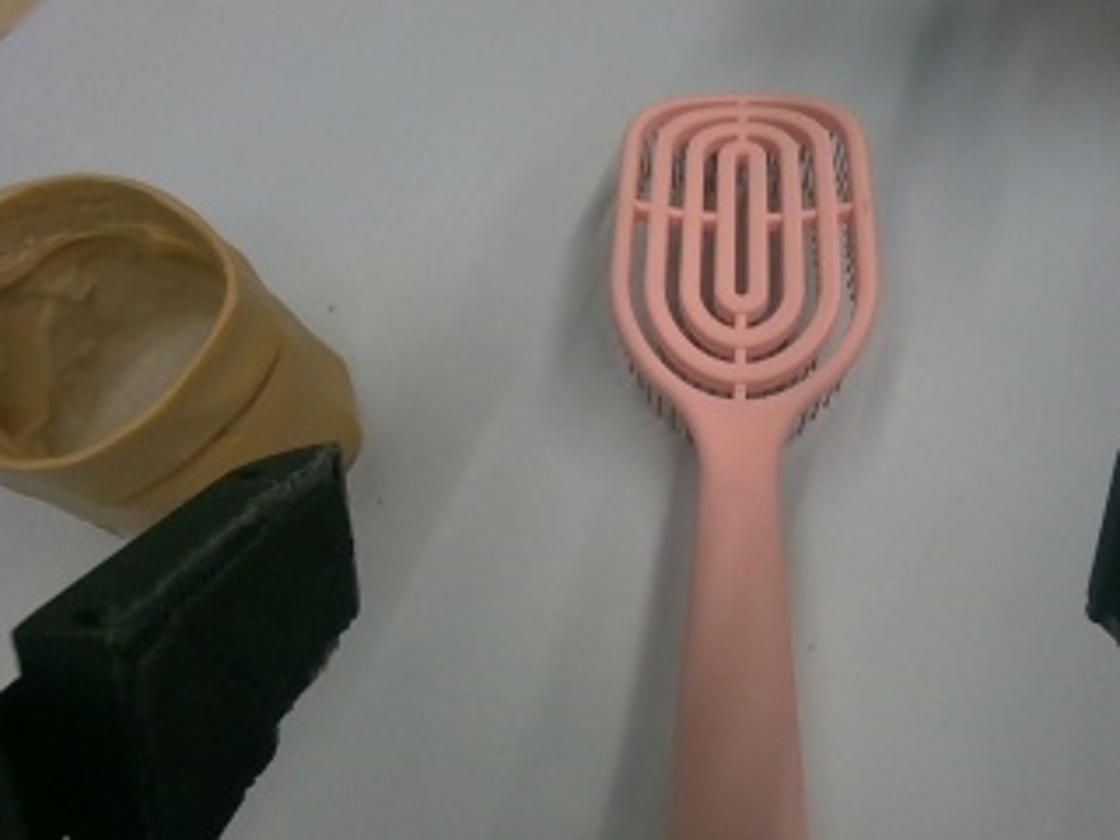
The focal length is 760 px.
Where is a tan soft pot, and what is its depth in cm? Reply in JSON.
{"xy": [89, 257], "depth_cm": 18.8}
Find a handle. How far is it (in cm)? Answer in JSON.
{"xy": [740, 771], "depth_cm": 15.4}
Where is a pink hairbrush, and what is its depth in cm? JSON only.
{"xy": [743, 239], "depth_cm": 21.9}
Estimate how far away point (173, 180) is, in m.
0.28
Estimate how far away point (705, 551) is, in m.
0.18
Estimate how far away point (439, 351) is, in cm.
24.1
